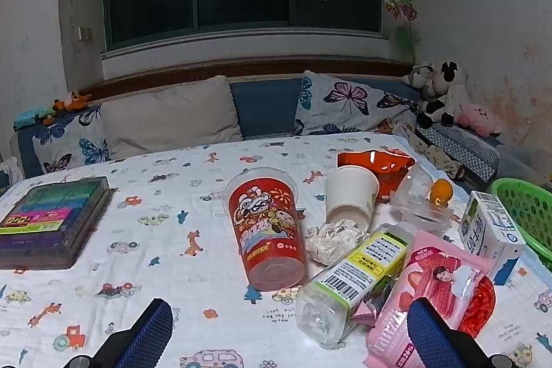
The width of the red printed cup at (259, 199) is six centimetres.
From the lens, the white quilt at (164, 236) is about thirty-eight centimetres away.
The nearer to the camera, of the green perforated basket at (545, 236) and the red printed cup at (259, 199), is the red printed cup.
